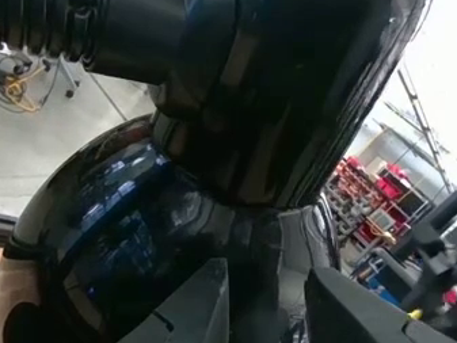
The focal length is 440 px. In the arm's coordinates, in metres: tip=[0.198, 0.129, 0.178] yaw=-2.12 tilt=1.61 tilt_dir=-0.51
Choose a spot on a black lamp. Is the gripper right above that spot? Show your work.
Black lamp: at (199, 226)
Spot straight below the gripper: (259, 293)
Error right in the image ≈ -0.022 m
Error up in the image ≈ 0.007 m
Image right, in the arm's axes = (cos(yaw), sin(yaw)) = (cos(-2.12), sin(-2.12)) = (-0.522, -0.853)
Image up, in the arm's axes = (-sin(yaw), cos(yaw)) = (0.853, -0.522)
Move = error right · image right + error up · image up = -0.022 · (-0.522, -0.853) + 0.007 · (0.853, -0.522) = (0.017, 0.015) m
Goal = tip + move = (0.198, 0.129) + (0.017, 0.015) = (0.215, 0.144) m
Distance to move = √(0.017² + 0.015²) = 0.023 m
Lined up (within 0.02 m)? 0.023 ≥ 0.02, so no
